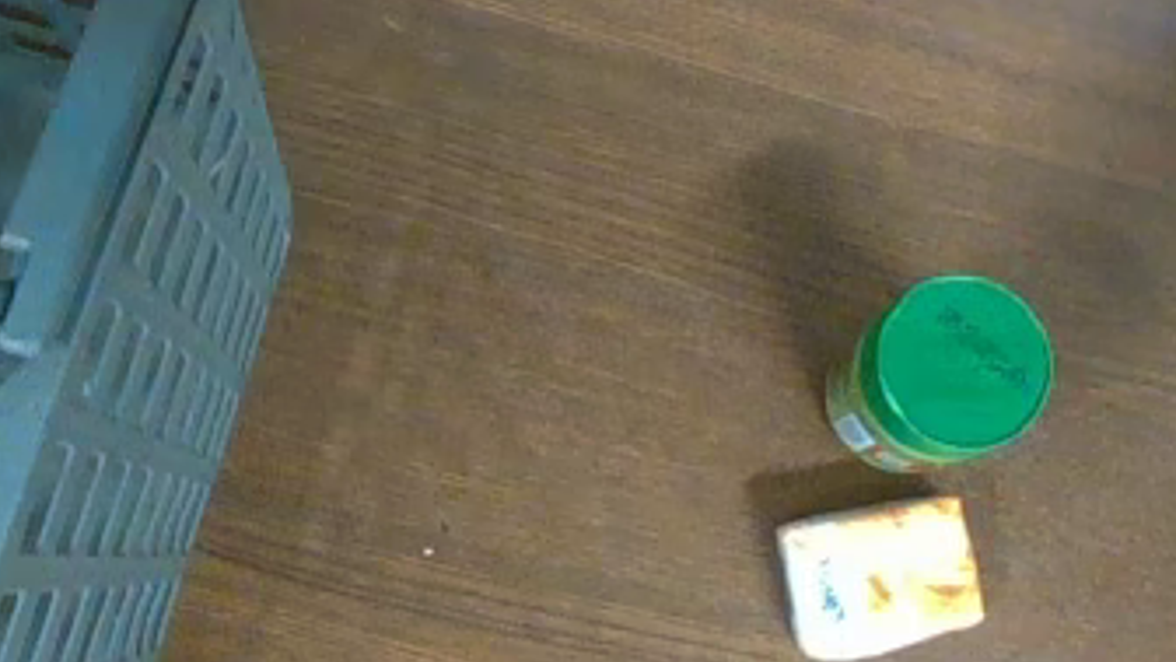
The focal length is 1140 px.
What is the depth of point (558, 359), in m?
0.500
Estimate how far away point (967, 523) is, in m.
0.498
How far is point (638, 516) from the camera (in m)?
0.491
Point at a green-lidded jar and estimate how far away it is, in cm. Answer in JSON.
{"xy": [939, 387], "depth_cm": 42.0}
